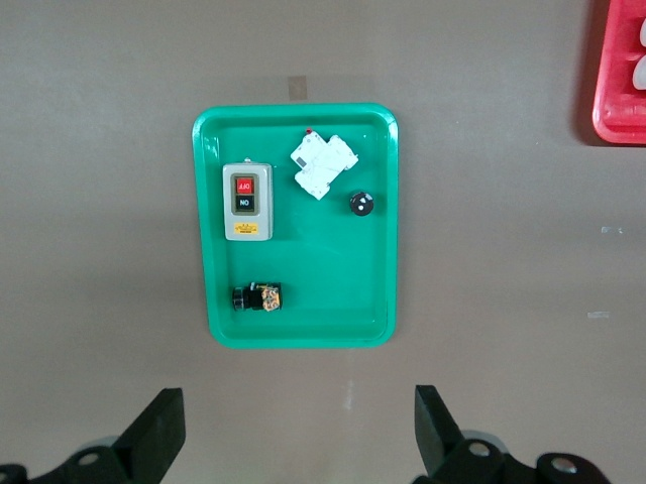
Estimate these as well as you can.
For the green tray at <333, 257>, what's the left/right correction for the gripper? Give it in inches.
0.8 to the right
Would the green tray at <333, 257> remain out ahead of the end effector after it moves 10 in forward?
yes
